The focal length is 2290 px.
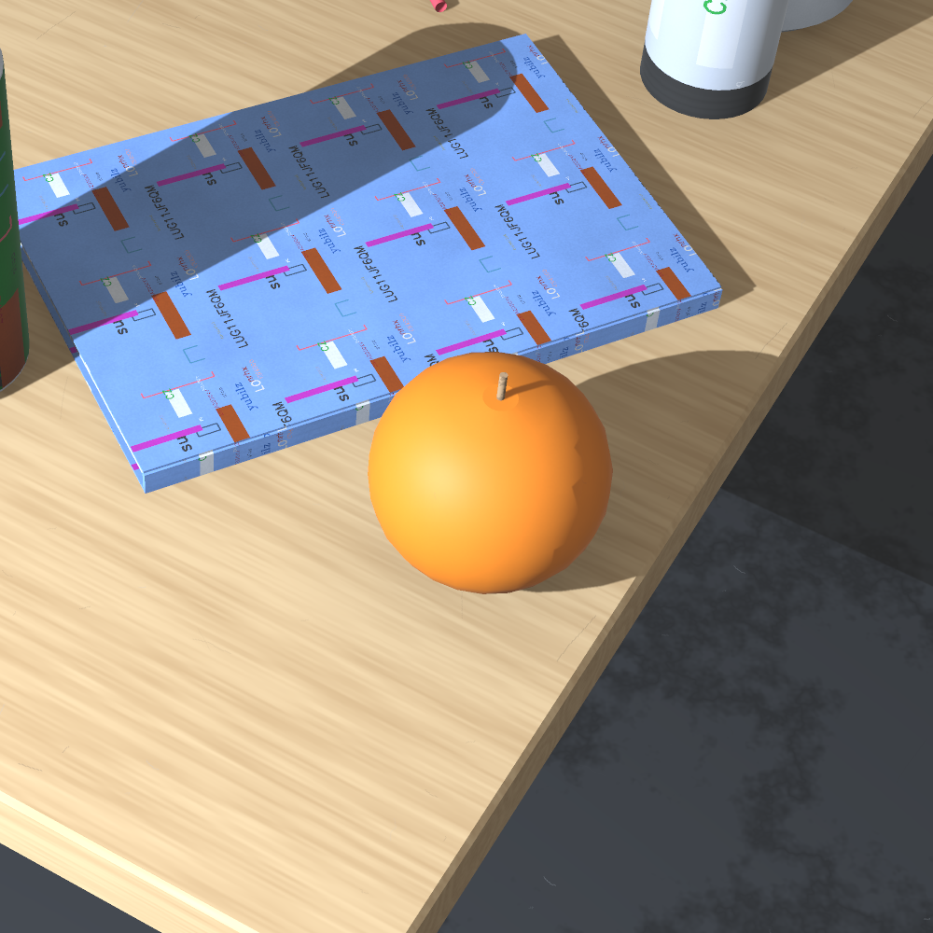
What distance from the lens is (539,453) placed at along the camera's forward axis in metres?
0.696

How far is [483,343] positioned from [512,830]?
0.851 metres

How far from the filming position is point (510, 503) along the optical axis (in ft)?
2.273

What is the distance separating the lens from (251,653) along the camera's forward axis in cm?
72.1

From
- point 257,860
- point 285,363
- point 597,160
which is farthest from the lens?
point 597,160

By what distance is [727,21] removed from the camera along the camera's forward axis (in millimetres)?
866

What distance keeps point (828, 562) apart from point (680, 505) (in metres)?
1.025

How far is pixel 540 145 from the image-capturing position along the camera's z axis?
0.870m

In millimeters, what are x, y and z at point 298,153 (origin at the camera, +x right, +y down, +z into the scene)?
(-63, -117, 855)

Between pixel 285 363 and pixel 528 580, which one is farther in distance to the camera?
pixel 285 363

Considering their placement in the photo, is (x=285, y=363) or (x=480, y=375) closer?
(x=480, y=375)

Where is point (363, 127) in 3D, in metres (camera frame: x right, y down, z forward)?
(-0.039, -0.128, 0.868)

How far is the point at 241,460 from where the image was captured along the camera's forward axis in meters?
0.769

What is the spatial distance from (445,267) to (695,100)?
14.1 centimetres

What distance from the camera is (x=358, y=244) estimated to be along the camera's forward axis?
32.56 inches

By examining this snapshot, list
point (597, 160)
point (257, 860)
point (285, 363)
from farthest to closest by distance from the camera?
point (597, 160) → point (285, 363) → point (257, 860)

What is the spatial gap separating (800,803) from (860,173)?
2.709 feet

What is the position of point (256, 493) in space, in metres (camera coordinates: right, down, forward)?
(-0.070, 0.009, 0.762)

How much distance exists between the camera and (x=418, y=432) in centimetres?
70.1

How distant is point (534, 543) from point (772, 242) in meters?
0.215

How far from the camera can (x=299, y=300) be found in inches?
31.75

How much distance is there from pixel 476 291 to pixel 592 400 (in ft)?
0.192

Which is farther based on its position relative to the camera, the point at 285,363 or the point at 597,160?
the point at 597,160
